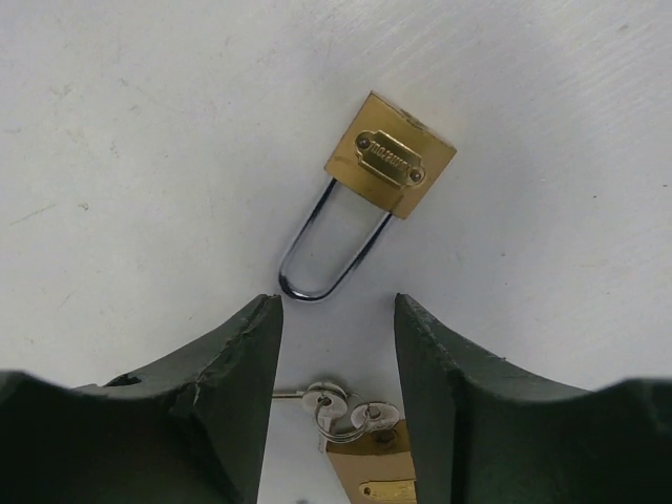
> The small brass padlock at (374, 469): left or right of the hand?
right
